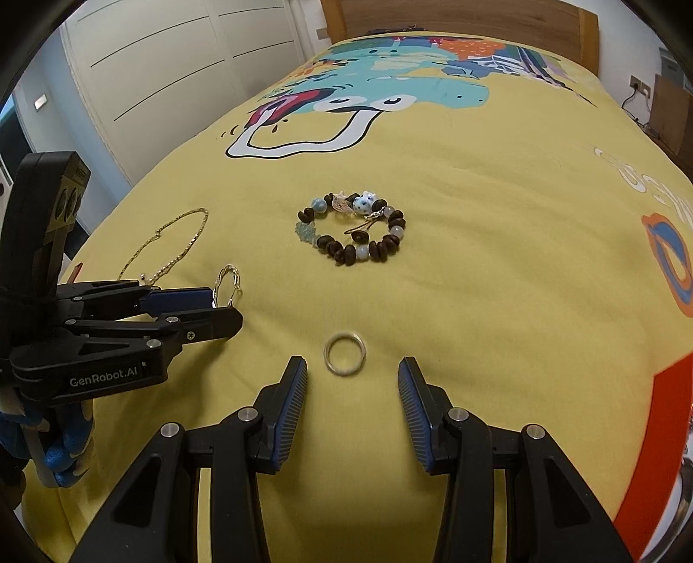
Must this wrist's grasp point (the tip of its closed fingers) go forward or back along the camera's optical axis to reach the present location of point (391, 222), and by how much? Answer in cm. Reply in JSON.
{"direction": "forward", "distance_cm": 2.6}

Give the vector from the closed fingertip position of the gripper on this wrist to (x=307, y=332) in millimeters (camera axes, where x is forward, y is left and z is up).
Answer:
(6, 24, 18)

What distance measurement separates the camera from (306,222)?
17.6cm

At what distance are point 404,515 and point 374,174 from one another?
21.7cm

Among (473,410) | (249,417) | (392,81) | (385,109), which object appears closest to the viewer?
(249,417)

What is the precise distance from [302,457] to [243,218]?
184 mm

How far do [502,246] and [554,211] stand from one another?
60 mm

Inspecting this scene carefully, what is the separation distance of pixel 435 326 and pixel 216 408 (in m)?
0.122

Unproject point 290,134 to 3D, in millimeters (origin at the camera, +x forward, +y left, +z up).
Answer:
(293, 80, 208)

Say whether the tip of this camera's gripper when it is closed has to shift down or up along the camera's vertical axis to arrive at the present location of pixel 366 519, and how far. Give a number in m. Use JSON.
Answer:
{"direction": "down", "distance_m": 0.056}

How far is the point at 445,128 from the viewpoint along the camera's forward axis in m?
0.224

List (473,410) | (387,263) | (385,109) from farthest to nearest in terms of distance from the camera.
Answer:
(385,109)
(387,263)
(473,410)

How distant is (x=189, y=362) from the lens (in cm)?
14.3

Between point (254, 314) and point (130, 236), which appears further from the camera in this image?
point (130, 236)

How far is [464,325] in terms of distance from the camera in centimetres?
11.6

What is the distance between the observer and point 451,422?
0.236 feet

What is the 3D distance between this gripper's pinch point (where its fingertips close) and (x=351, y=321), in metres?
0.024

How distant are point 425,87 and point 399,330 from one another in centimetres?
45.4

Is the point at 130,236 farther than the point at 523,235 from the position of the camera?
Yes

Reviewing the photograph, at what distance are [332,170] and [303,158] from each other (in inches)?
2.01

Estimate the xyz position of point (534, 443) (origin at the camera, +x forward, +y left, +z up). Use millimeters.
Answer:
(57, -55, -45)

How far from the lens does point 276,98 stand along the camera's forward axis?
1.608ft

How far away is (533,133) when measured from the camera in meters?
0.210

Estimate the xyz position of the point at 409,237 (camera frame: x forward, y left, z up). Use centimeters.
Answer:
(15.1, -3.3, 3.4)

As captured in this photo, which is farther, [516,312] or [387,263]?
[387,263]

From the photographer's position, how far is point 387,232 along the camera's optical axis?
156 mm

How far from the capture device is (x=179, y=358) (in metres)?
0.146
